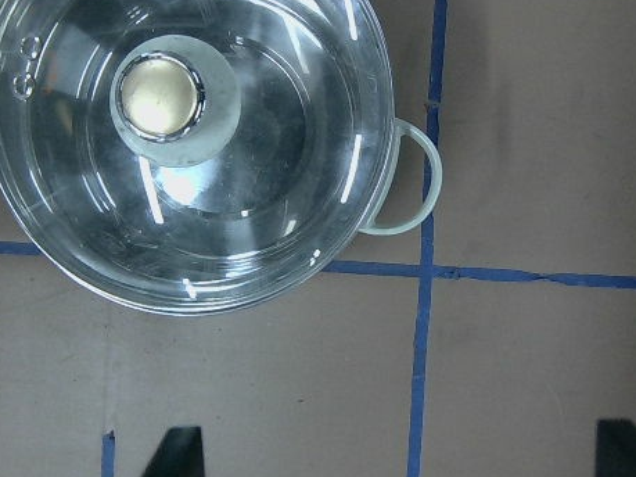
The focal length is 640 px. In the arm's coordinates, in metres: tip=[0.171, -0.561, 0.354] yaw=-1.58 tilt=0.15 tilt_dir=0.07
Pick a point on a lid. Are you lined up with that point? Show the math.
Lid: at (189, 106)
Spot straight below the gripper: (373, 297)
Error right in the image ≈ -0.090 m
Error up in the image ≈ 0.115 m
Image right, in the arm's axes = (cos(yaw), sin(yaw)) = (cos(-1.58), sin(-1.58)) = (-0.009, -1.000)
Image up, in the arm's axes = (-sin(yaw), cos(yaw)) = (1.000, -0.009)
Move = error right × image right + error up × image up = -0.090 × (-0.009, -1.000) + 0.115 × (1.000, -0.009) = (0.116, 0.089) m
New position = tip + move = (0.171, -0.561) + (0.116, 0.089) = (0.287, -0.472) m
Distance to move = √(0.116² + 0.089²) = 0.146 m
Lined up (within 0.02 m)? 0.146 ≥ 0.02, so no
